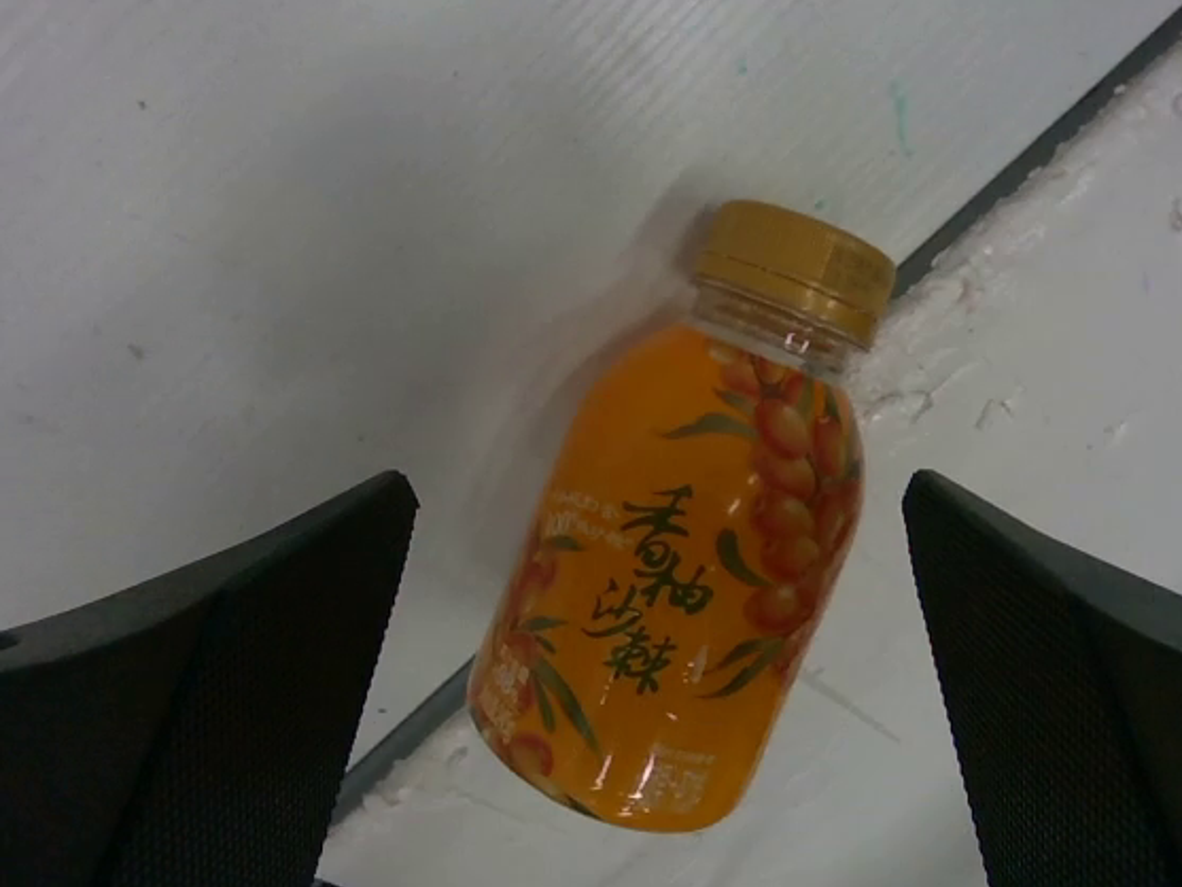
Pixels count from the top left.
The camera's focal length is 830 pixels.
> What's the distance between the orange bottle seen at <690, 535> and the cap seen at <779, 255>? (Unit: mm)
54mm.
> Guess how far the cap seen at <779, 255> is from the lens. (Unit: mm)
154mm.
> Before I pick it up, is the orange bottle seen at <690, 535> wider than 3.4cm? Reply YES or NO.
YES.
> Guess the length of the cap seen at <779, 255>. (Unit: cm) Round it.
4cm.
